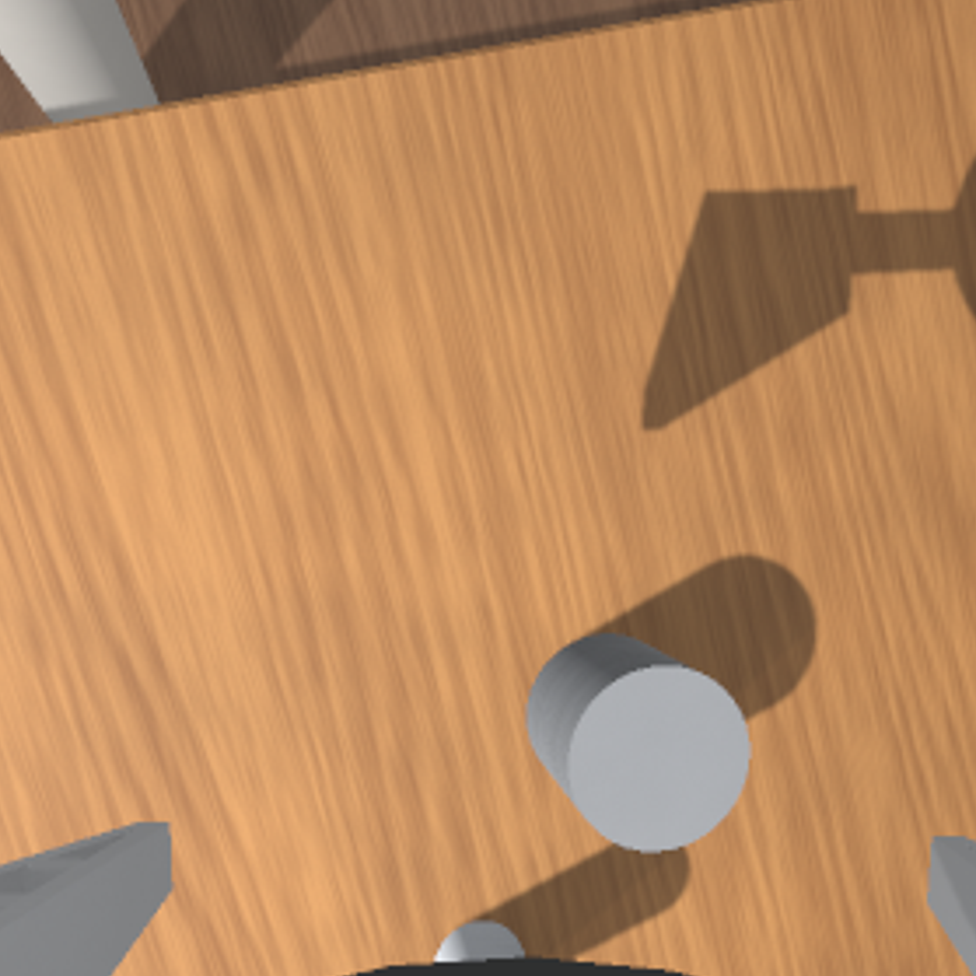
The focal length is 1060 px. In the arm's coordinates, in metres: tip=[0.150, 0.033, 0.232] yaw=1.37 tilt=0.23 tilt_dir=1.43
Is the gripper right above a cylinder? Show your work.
Cylinder: at (638, 739)
Going straight down, the gripper lands at: (426, 657)
Offset right in the picture ≈ 0.044 m
Offset up in the picture ≈ -0.011 m
Picture right, in the arm's axes = (cos(yaw), sin(yaw)) = (cos(1.37), sin(1.37)) = (0.199, 0.980)
Picture up, in the arm's axes = (-sin(yaw), cos(yaw)) = (-0.980, 0.199)
Move = offset right × picture right + offset up × picture up = 0.044 × (0.199, 0.980) + (-0.011) × (-0.980, 0.199) = (0.020, 0.041) m
Goal = tip + move = (0.150, 0.033) + (0.020, 0.041) = (0.170, 0.074) m
Distance to move = √(0.020² + 0.041²) = 0.046 m
Lined up (within 0.02 m)? 0.046 ≥ 0.02, so no
